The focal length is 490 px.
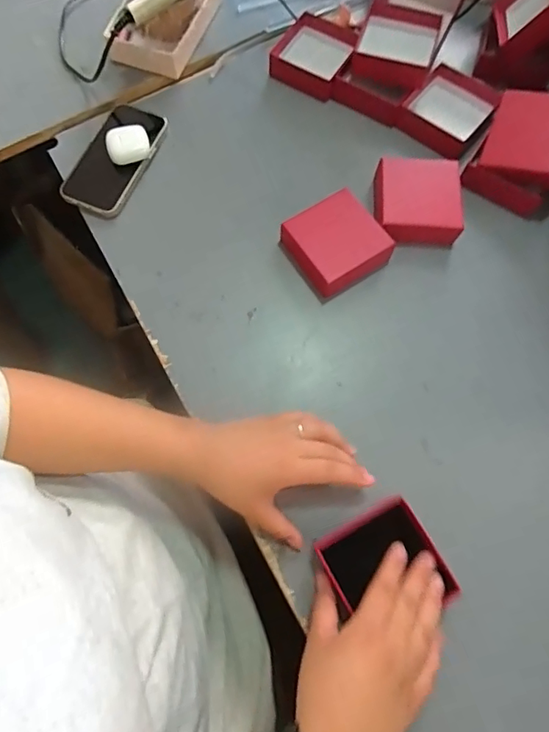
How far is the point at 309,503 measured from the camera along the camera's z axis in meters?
0.468

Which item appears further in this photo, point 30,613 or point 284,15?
point 284,15

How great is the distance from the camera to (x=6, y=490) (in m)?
0.303

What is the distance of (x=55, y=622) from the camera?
0.933 ft

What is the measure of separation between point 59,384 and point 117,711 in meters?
0.245

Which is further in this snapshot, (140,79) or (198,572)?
(140,79)

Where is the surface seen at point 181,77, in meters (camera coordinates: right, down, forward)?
(-0.123, -0.380, 0.609)

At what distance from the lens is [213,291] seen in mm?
521

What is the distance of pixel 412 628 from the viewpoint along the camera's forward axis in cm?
39.3

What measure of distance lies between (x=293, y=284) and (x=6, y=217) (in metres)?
0.993

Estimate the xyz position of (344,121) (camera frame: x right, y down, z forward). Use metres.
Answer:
(0.088, -0.316, 0.611)

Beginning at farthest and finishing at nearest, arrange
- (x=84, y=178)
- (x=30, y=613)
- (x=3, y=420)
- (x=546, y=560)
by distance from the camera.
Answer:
(x=84, y=178) → (x=546, y=560) → (x=3, y=420) → (x=30, y=613)

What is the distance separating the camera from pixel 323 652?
15.26 inches

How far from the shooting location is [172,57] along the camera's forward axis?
572 mm

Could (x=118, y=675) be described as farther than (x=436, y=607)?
No

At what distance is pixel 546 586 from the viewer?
0.484 m

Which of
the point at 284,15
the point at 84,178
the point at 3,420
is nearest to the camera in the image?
the point at 3,420

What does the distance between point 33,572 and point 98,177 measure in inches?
17.35

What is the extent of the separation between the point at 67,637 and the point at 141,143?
1.612 feet

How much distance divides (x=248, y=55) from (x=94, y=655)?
67.2 cm

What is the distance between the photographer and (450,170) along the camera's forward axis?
1.754 ft

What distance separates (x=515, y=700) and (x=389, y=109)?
2.005 ft

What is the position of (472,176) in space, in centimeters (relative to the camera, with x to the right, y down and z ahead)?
(22.3, -21.9, 55.3)
